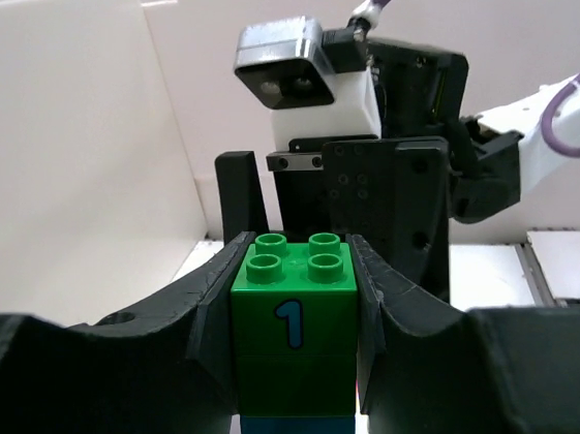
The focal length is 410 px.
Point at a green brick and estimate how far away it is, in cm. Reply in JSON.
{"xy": [304, 385], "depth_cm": 10.5}
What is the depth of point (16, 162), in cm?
49.7
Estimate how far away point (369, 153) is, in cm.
19.7
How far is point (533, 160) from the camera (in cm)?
30.3
